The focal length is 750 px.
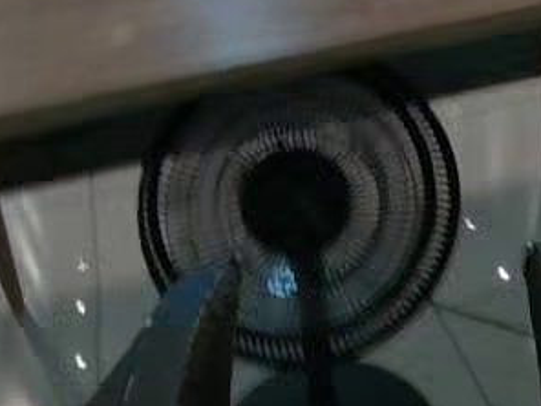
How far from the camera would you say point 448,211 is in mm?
714

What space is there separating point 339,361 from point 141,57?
37.5 cm

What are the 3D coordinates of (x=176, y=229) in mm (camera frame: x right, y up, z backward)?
(-84, -23, -695)

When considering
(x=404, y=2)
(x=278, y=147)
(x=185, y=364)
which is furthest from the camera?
(x=278, y=147)

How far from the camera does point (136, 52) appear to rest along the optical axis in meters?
0.478

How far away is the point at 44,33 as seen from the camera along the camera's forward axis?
517 mm

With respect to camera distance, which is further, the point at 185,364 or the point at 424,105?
the point at 424,105

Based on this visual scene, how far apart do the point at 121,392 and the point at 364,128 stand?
0.616 meters

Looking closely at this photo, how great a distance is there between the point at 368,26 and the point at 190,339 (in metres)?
0.402

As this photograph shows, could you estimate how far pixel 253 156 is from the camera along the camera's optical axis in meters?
0.685

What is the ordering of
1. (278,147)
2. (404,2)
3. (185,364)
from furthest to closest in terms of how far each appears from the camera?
(278,147), (404,2), (185,364)

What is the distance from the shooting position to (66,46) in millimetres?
497

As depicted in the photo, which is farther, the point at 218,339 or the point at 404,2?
the point at 404,2

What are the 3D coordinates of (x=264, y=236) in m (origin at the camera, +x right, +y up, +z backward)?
(-0.005, -0.031, -0.708)

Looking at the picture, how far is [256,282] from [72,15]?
1.010 ft

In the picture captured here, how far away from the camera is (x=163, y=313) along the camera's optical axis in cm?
9.4

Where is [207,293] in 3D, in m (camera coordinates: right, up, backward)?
(-0.008, -0.011, -0.096)

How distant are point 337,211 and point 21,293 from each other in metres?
0.770

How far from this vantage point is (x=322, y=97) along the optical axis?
0.656 meters

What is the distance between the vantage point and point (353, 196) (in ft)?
2.298

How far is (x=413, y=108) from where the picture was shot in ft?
2.250

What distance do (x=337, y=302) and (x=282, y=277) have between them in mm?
58
